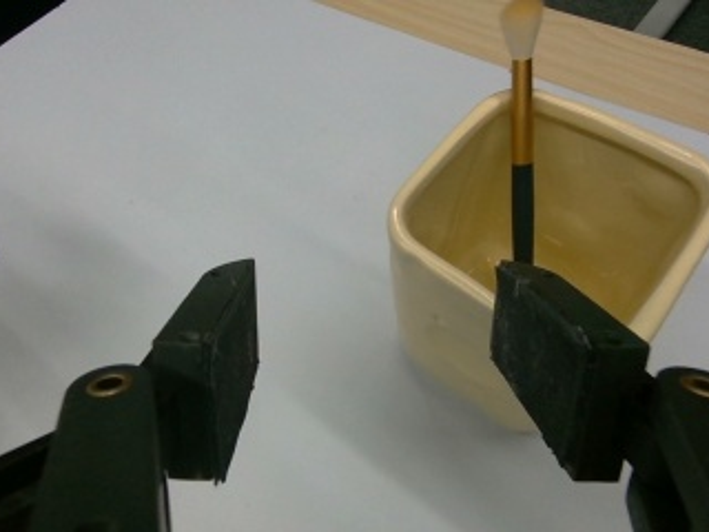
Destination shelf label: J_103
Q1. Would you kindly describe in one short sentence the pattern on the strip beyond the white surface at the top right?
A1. The strip has a pale wood grain pattern.

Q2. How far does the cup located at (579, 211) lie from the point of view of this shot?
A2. Approximately 19.7 centimetres

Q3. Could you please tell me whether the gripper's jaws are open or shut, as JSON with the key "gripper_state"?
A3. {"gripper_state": "open"}

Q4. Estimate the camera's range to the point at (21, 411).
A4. Approximately 24.9 centimetres

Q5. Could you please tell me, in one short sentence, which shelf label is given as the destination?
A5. The destination shelf label is J_103.

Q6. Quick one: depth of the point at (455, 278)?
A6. Approximately 13.8 centimetres

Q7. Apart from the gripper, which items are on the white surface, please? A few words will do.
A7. A cream square cup and a brush

